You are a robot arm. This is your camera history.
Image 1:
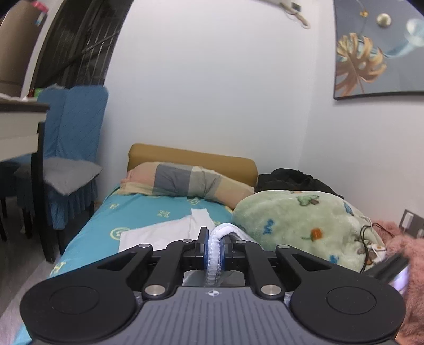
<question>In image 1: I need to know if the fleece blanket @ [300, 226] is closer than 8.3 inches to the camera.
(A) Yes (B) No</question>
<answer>B</answer>
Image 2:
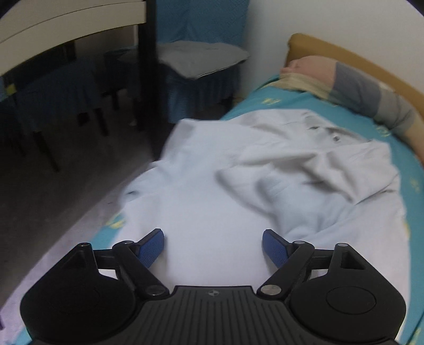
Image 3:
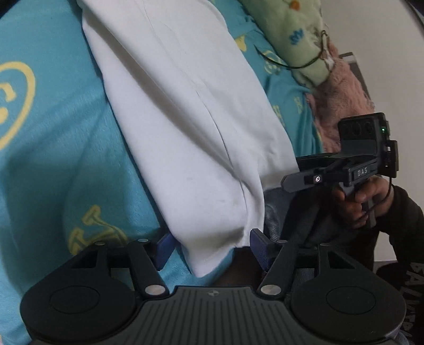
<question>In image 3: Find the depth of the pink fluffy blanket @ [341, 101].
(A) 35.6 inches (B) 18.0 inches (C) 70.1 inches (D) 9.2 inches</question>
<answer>B</answer>
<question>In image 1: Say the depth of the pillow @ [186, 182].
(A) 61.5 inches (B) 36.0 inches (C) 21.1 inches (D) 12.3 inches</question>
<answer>B</answer>
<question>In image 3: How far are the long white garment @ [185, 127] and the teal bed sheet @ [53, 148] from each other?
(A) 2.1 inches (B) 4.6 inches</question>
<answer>B</answer>
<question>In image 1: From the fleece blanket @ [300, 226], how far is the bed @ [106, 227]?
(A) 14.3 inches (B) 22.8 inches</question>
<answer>B</answer>
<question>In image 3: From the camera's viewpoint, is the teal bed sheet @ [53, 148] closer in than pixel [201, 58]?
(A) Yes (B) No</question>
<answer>A</answer>
